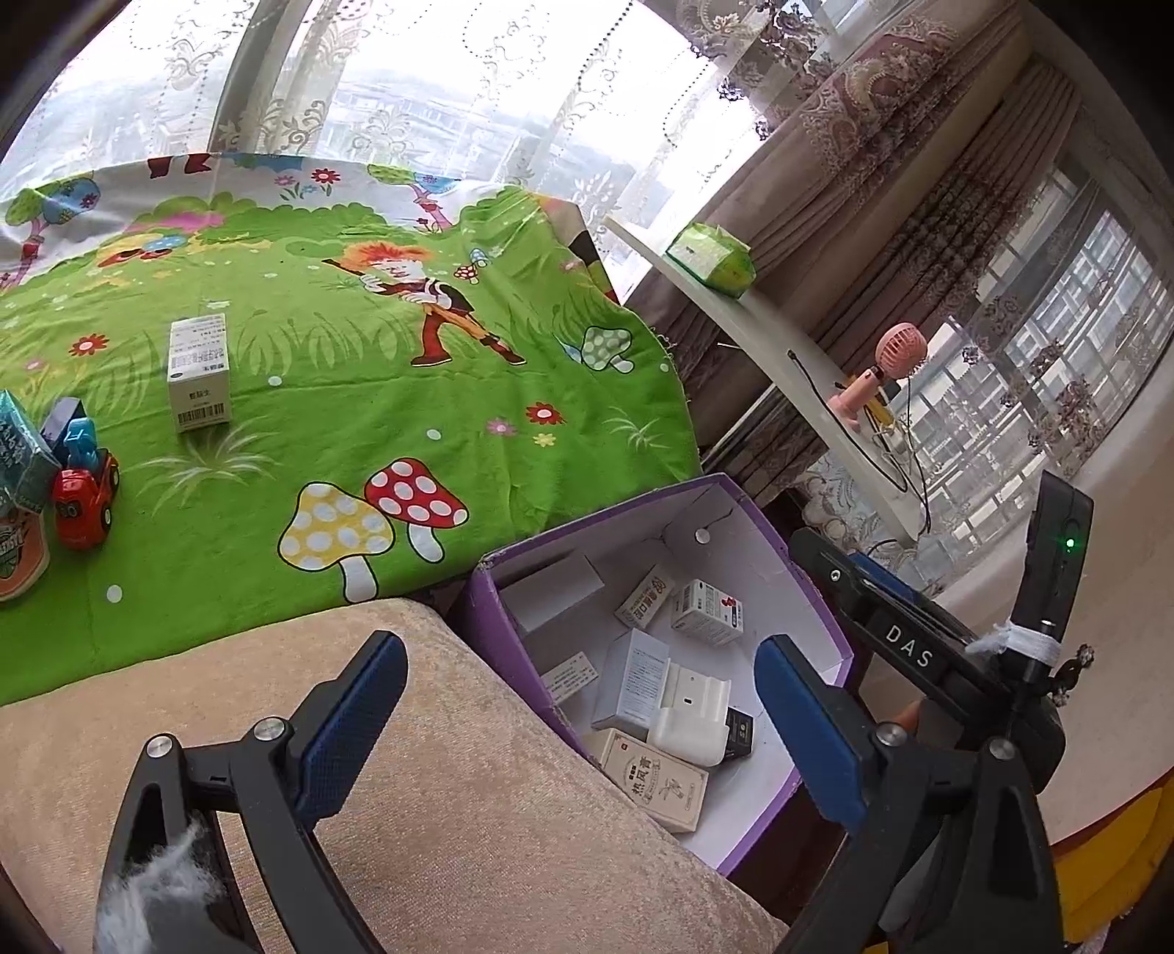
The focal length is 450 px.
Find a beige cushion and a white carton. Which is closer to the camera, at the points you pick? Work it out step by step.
Beige cushion: pixel (475, 833), depth ≈ 10.8 cm
White carton: pixel (706, 614), depth ≈ 41.9 cm
Comparison: 10.8 < 41.9
Answer: beige cushion
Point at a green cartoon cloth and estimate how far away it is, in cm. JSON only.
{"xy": [442, 385], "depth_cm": 32.9}
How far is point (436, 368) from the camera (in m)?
0.341
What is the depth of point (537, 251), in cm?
47.2
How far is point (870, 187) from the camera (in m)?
0.749
